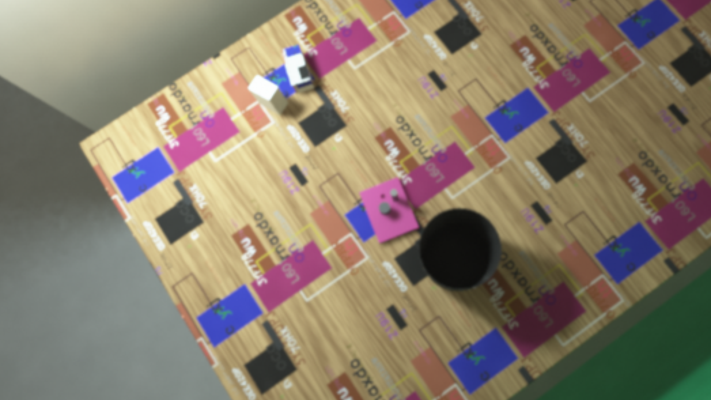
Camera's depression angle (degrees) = 75
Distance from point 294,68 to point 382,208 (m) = 0.284
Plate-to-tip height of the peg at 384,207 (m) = 0.020
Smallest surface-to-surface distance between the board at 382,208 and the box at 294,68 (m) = 0.206
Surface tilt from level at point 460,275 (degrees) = 0
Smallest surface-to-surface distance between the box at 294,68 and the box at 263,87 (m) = 0.021
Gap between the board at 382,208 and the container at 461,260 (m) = 0.022
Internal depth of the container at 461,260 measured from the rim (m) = 0.100
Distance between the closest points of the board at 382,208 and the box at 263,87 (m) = 0.197
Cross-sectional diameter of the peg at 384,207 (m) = 0.018
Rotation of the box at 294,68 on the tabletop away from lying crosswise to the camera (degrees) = 72
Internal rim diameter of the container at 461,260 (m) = 0.115
